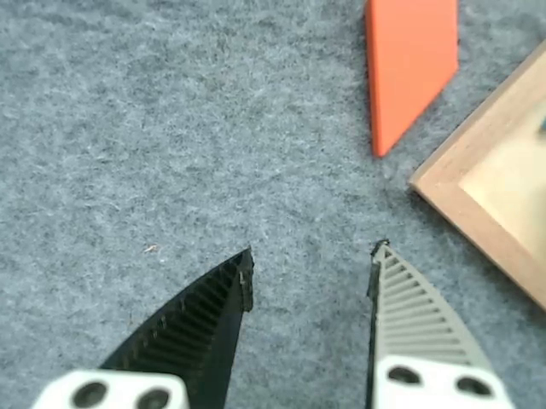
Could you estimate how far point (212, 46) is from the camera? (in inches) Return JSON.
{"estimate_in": 5.0}

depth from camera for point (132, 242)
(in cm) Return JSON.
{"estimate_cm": 14.1}

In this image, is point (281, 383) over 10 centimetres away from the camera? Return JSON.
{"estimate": true}

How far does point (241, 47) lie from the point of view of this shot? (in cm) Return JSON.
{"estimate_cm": 12.7}

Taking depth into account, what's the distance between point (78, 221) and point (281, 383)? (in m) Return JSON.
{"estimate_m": 0.097}

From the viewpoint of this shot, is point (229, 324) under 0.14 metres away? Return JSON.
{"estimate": true}

